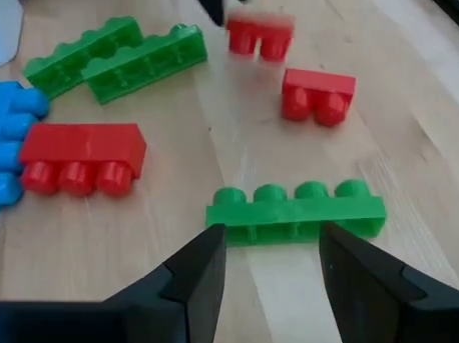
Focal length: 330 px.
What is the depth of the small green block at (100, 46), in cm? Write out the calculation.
True size ≈ 12.3 cm
Edges: (32, 84), (138, 26)
Apparent size = sqrt((138 - 32)^2 + (84 - 26)^2) = 121 px
Distance from the camera = focal length * true size / apparent size = 330 * 12.3 / 121 = 33.5 cm
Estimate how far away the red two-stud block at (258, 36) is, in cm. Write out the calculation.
True size ≈ 5.4 cm
Edges: (229, 35), (290, 38)
Apparent size = sqrt((290 - 229)^2 + (38 - 35)^2) = 61 px
Distance from the camera = focal length * true size / apparent size = 330 * 5.4 / 61 = 29.2 cm
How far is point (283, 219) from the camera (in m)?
0.228
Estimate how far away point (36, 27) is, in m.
0.406
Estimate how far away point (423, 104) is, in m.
0.308
